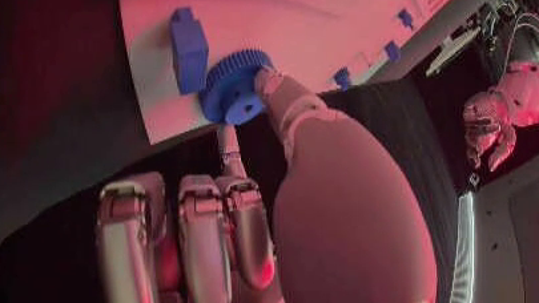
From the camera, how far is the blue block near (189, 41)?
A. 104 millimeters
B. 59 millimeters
B
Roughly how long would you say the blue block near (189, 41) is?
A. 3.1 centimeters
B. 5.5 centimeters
A
